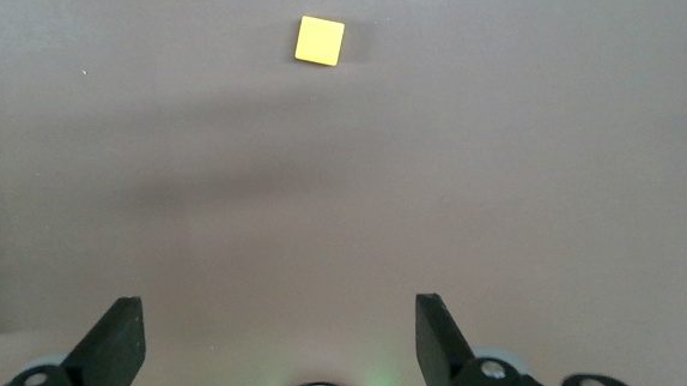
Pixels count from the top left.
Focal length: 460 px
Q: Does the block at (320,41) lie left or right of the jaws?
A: right
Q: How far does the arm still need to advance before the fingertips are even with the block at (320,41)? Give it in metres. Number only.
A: 0.396
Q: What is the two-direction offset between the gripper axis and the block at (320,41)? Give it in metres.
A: right by 0.026, up by 0.123
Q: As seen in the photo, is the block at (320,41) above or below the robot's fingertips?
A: above
